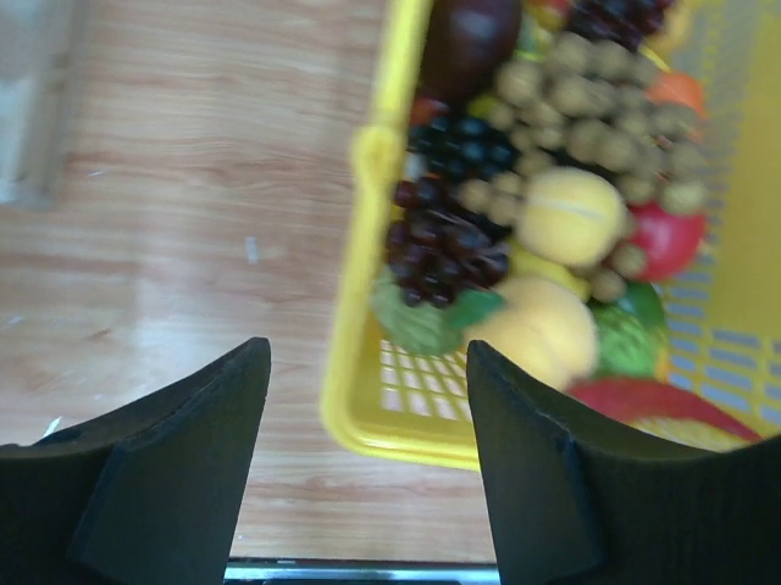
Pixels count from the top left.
Query: is the red pepper near column 627, row 401 left of the jaws
(yes/no)
Result: no
Query: is the round yellow fruit near column 574, row 213 left of the jaws
(yes/no)
Result: no
Query: how far do I still have to push forward to be even with the round yellow fruit near column 574, row 213
Round it. Reply in plain English.
Result: 0.14 m ahead.
